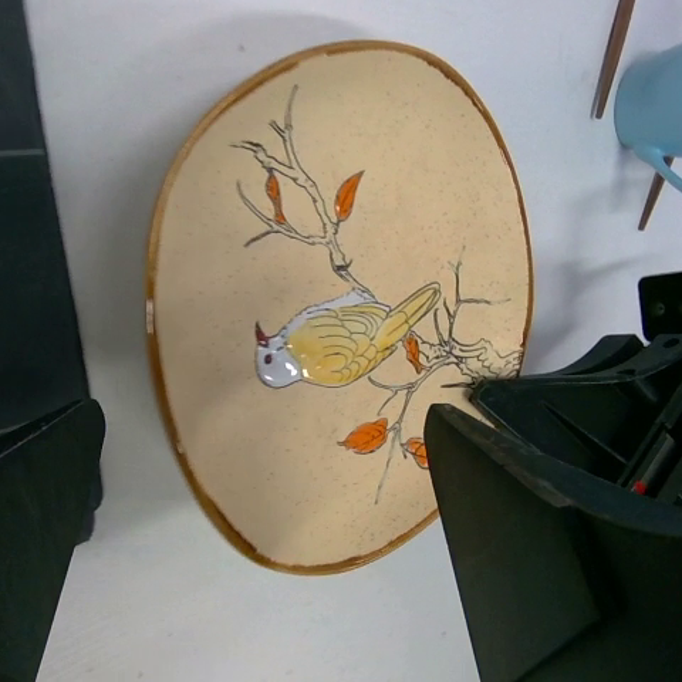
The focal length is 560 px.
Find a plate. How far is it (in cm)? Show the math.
Pixel: (338, 249)
Endpoints: (313, 48), (366, 561)
Span in the image = sqrt((366 - 313)^2 + (561 - 48)^2) = 516 px
Physical span ≈ 18.4 cm
Depth = focal length * physical span / span in the image = 560 * 18.4 / 516 = 20.0 cm
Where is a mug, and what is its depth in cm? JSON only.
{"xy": [679, 98], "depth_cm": 35.1}
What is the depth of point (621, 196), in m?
0.418
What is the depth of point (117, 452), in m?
0.216
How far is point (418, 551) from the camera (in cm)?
35.2
